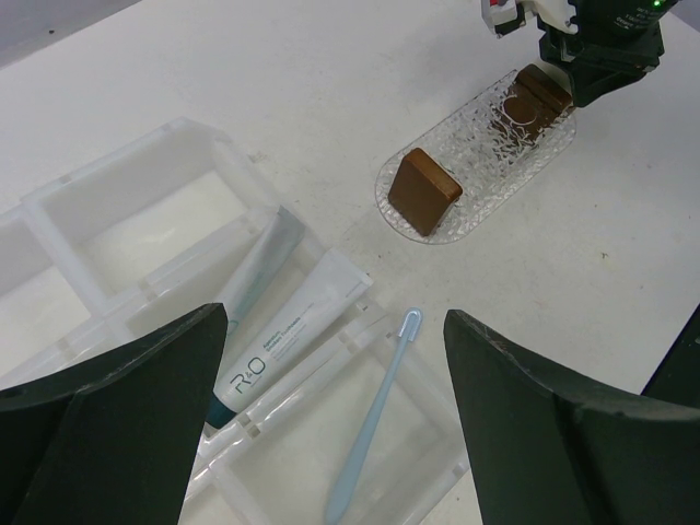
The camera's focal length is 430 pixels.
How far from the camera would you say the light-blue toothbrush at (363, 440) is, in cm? Roughly 34.5 cm from the viewpoint.
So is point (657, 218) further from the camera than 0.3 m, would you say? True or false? True
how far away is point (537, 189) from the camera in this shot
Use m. I'd estimate 0.483 m.
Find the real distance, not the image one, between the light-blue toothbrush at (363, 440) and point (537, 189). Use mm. approx 333 mm
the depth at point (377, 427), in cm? Its depth is about 37.2 cm.
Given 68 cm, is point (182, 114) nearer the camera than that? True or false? True
